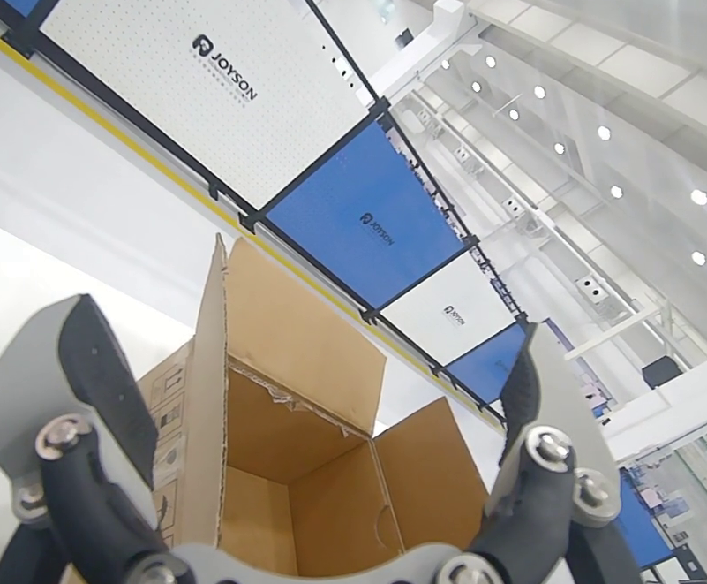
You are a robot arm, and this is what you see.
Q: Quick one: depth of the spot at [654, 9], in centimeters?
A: I'd estimate 457.1 centimeters.
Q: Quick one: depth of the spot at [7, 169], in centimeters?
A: I'd estimate 134.7 centimeters.
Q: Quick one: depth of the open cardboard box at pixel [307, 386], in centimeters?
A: I'd estimate 49.9 centimeters.
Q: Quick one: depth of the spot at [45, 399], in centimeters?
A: I'd estimate 7.7 centimeters.
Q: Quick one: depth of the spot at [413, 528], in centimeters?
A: I'd estimate 47.5 centimeters.
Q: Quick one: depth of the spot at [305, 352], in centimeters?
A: I'd estimate 50.8 centimeters.
